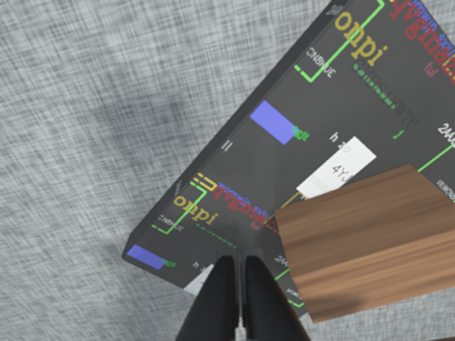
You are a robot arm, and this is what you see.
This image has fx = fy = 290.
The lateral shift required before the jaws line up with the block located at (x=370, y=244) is 52mm right.
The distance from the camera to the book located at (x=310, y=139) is 134mm.
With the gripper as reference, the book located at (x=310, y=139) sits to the right.
